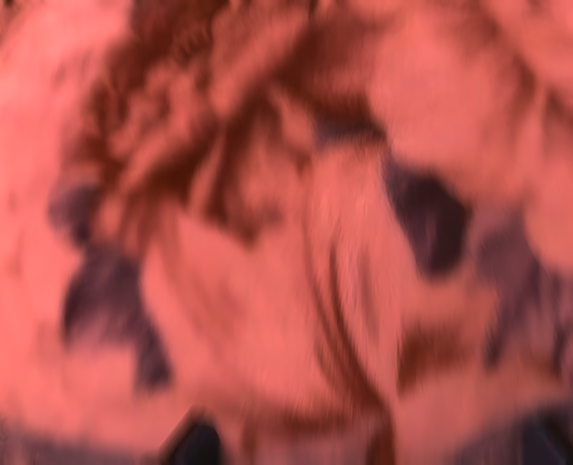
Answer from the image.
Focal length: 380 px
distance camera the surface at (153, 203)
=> 152 mm.
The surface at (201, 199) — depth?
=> 144 mm.
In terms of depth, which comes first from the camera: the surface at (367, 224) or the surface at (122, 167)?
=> The surface at (367, 224).
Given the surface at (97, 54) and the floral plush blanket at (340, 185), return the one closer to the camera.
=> The floral plush blanket at (340, 185).
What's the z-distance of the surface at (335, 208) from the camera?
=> 125 mm.
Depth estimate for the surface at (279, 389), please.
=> 114 mm.
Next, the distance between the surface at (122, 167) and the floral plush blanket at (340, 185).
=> 100 mm.
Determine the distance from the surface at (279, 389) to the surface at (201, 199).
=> 75 mm.
